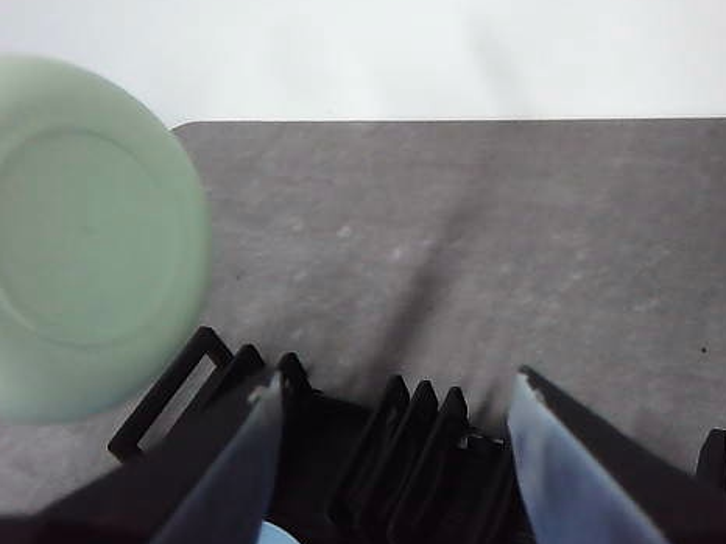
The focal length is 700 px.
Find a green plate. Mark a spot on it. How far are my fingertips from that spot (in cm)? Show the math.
Where the fingertips would meet: pixel (398, 384), depth ≈ 13.4 cm
Green plate: pixel (52, 220), depth ≈ 31.9 cm
Ahead = object depth - fingertip depth = 31.9 - 13.4 = 18.5 cm
Right of the fingertips ≈ -15.7 cm
Down from the fingertips ≈ -3.9 cm
Distance = sqrt(ahead^2 + right^2 + down^2) = sqrt(18.5^2 + (-15.7)^2 + (-3.9)^2) = 24.6 cm
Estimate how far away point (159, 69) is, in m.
1.02
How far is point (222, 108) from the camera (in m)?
1.02
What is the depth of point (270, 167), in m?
0.90
